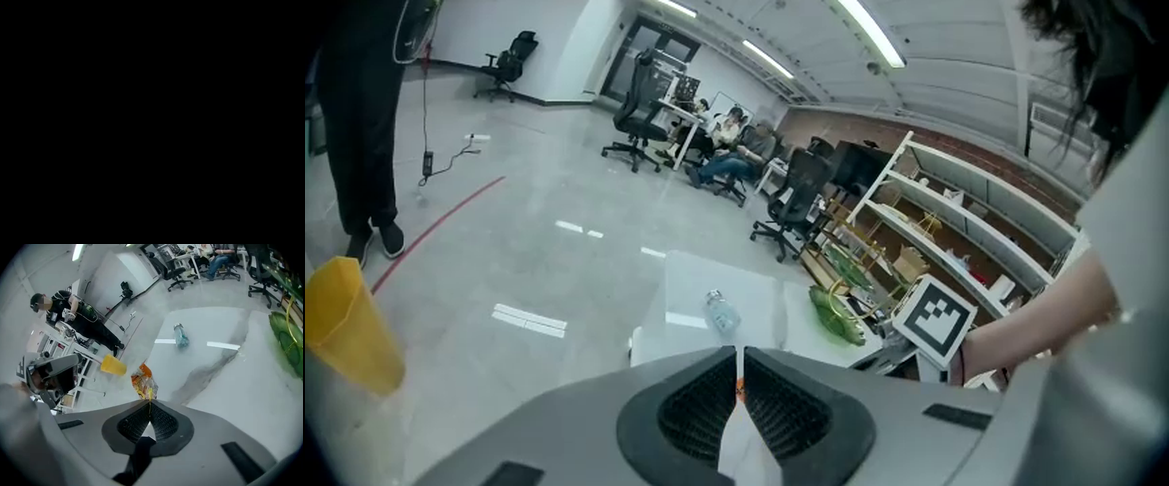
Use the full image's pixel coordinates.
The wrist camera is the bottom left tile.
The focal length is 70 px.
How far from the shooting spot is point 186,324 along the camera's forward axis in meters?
0.248

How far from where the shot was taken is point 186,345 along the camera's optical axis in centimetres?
22.0

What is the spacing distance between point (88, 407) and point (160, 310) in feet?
8.596

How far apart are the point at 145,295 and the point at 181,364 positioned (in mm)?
3400

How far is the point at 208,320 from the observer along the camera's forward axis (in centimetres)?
20.5

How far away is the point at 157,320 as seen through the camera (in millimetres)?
1119

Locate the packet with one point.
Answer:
[143, 383]

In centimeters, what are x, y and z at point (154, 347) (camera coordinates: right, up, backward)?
(1.3, 6.6, -28.5)

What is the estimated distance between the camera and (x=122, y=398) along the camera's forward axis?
88.6 cm

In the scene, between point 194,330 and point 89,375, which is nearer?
point 194,330

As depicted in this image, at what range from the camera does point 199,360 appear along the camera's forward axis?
18.4 centimetres

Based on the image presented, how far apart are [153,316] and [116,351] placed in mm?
972

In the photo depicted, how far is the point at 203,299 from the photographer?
30.79 inches

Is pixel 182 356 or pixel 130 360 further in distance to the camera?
pixel 130 360

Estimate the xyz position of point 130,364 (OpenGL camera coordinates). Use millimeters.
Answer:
(-290, -4, -1037)

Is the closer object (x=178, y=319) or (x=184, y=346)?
(x=184, y=346)

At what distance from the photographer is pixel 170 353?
0.786 ft

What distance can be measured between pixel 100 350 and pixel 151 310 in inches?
77.67
